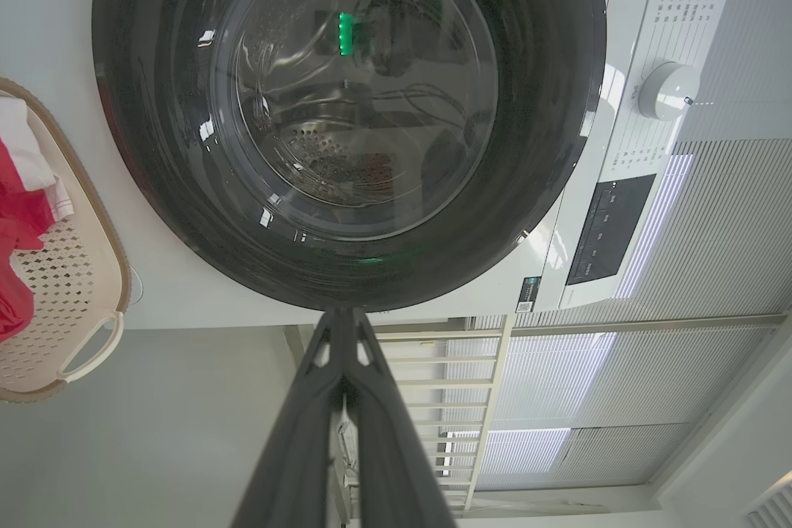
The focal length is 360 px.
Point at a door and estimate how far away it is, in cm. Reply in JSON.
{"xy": [545, 147], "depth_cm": 36.1}
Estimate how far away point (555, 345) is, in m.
1.978
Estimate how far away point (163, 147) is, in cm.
37.3
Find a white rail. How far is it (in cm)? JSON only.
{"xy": [504, 354], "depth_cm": 190.3}
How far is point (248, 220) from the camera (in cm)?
43.4
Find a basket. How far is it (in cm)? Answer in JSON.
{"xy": [97, 257], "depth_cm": 47.1}
